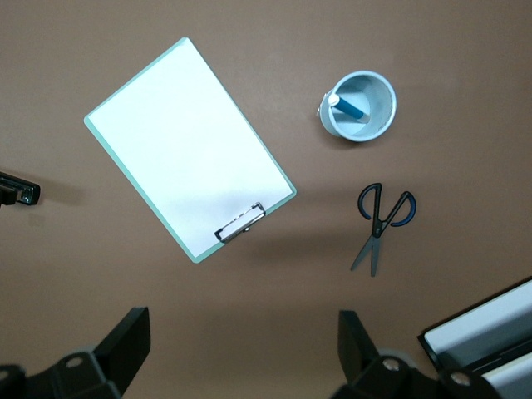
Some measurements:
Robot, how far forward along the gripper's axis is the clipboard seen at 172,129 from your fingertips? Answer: 38.5 cm
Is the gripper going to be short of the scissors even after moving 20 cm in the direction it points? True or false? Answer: true
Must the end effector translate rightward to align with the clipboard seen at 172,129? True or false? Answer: false
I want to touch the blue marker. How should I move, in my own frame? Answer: right by 10.0 cm / up by 15.5 cm / forward by 25.8 cm
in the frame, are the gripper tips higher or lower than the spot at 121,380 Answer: higher
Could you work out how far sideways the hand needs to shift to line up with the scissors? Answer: right by 20.3 cm
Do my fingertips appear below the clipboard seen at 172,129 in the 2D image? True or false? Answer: true
